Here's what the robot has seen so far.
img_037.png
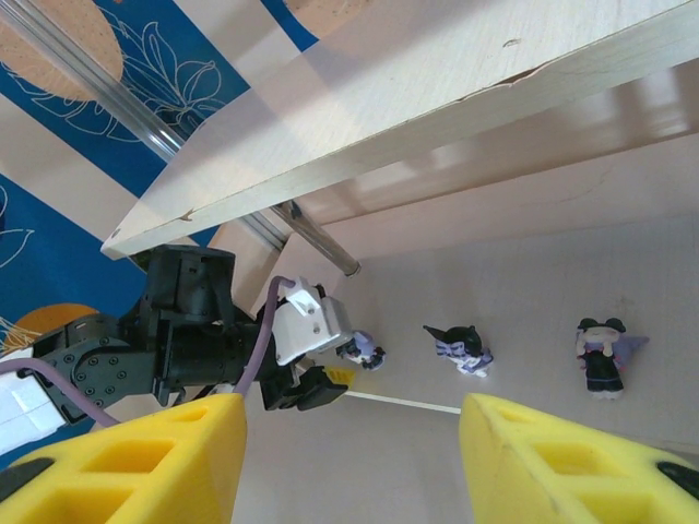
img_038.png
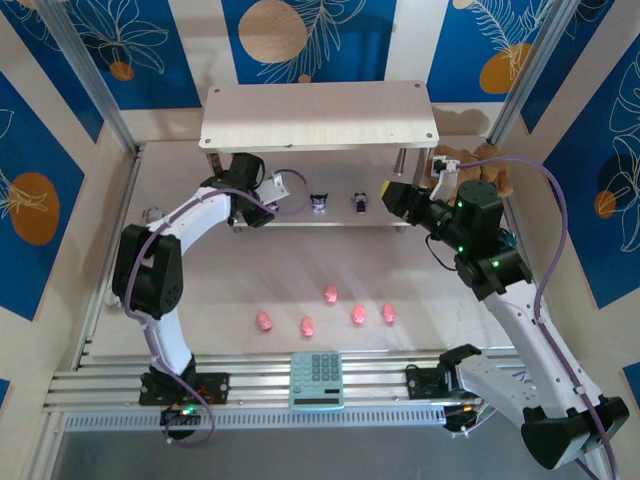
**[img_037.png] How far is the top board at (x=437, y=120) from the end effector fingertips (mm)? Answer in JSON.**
{"answer_mm": 108}

